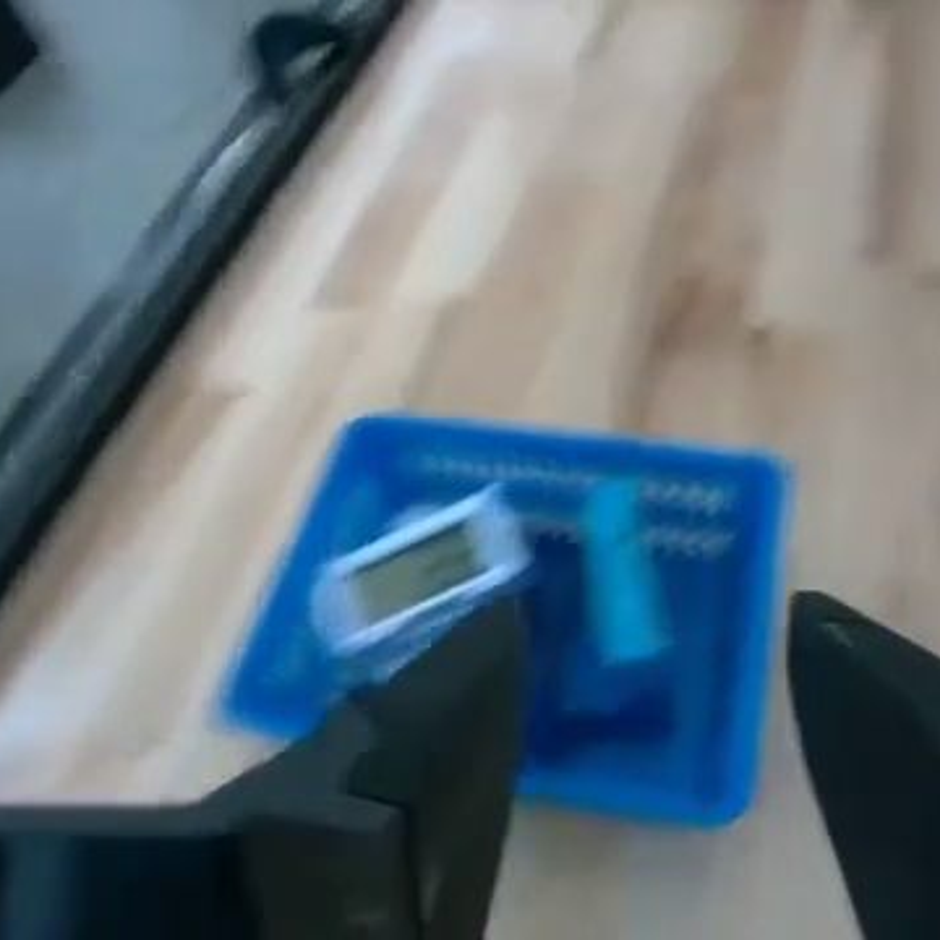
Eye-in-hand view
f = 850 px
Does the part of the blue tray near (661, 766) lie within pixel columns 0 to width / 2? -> No.
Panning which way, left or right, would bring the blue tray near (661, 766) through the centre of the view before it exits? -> Right.
